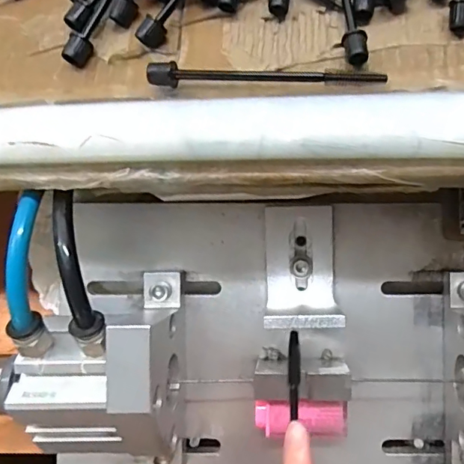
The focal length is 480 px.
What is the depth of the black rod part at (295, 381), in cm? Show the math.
Edges: (294, 330), (293, 421)
Physical span ≈ 4.3 cm
Span in the image = √((294 − 293)² + (421 − 330)²) = 91 px
Depth = focal length × physical span / span in the image = 480 × 4.3 / 91 = 22.7 cm
